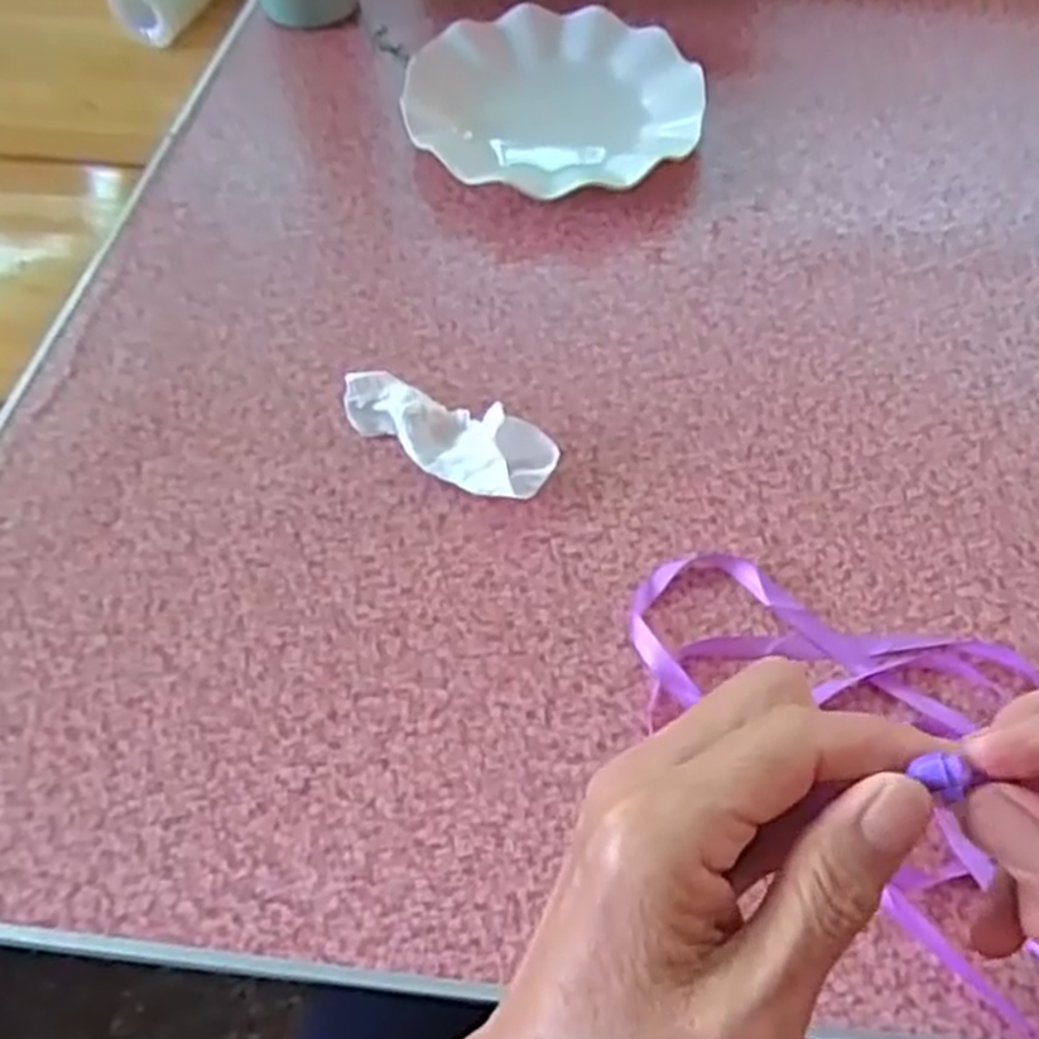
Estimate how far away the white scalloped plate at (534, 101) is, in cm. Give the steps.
Endpoints: (401, 97), (705, 106)
Physical size ≈ 19.2 cm
Size in the image = √((705 − 401)² + (106 − 97)²) = 304 px
Focal length ≈ 980 px
Distance = focal length × physical size / size in the image = 980 × 19.2 / 304 = 61.9 cm
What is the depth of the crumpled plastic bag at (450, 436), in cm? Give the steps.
Endpoints: (344, 376), (553, 472)
Physical size ≈ 11.1 cm
Size in the image = √((553 − 344)² + (472 − 376)²) = 230 px
Distance = focal length × physical size / size in the image = 980 × 11.1 / 230 = 47.3 cm
